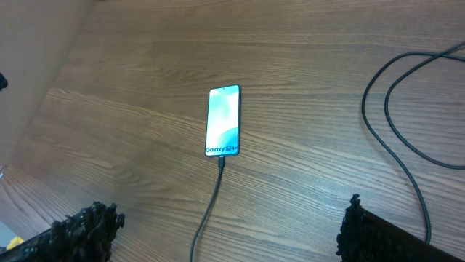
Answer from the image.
> longest dimension the phone
Report lengths in millimeters. Answer in JSON.
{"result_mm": 159}
> What distance is the phone from the camera at? Report lengths in millimeters. Answer in JSON.
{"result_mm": 509}
